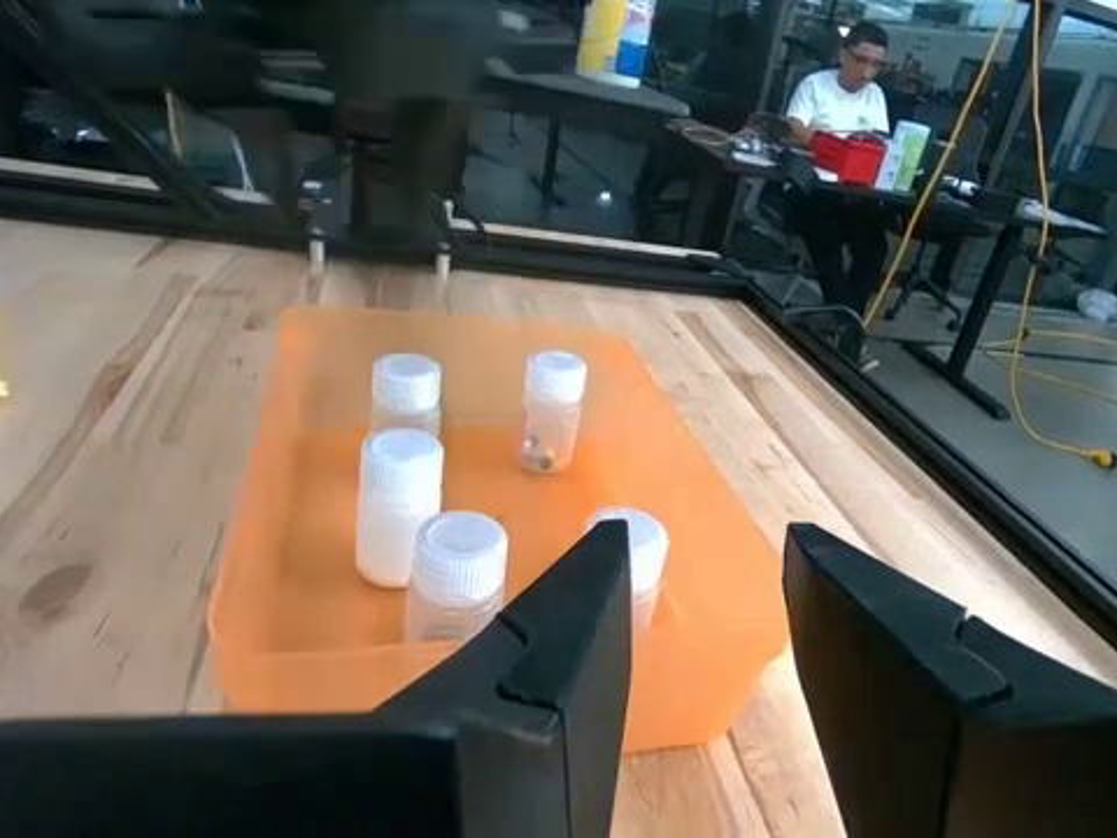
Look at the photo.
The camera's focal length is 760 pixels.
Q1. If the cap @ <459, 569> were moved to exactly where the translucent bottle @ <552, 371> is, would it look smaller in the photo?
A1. Yes

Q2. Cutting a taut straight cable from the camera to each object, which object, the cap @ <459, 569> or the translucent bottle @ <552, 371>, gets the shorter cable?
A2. The cap

